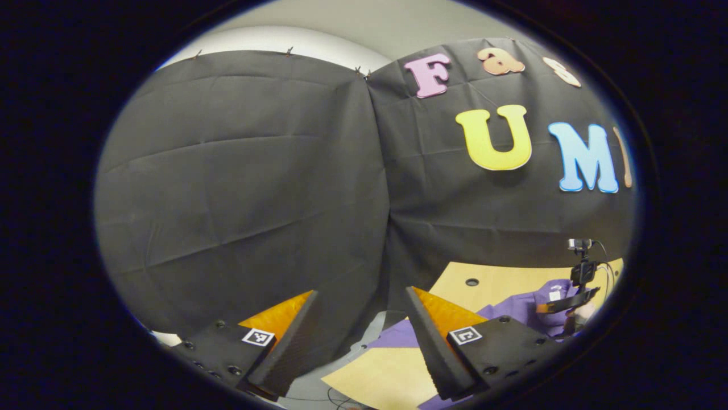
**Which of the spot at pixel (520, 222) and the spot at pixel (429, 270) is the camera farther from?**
Farther: the spot at pixel (429, 270)

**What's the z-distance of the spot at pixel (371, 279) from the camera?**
It's roughly 112.0 cm from the lens.

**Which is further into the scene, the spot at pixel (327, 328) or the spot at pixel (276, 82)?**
The spot at pixel (327, 328), by depth.

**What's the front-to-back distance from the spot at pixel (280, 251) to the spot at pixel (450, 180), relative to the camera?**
Just about 17.2 cm.

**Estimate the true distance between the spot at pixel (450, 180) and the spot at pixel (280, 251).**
Around 91.1 cm.

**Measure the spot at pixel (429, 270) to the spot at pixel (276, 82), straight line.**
Roughly 151.6 cm.

